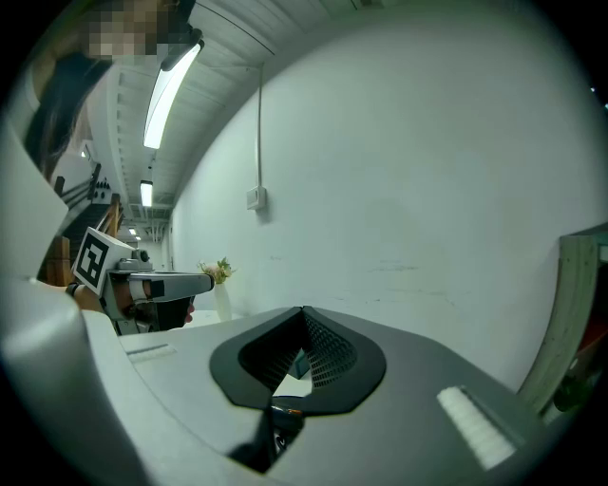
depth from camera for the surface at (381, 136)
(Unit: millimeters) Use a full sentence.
The surface at (381, 136) lies at roughly 320 millimeters from the camera.
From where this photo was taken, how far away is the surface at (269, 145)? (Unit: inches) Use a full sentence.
The distance between the lens and the surface at (269, 145) is 23.0 inches.
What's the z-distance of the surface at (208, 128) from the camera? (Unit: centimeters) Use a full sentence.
Along the camera's viewing axis, the surface at (208, 128) is 122.7 centimeters out.
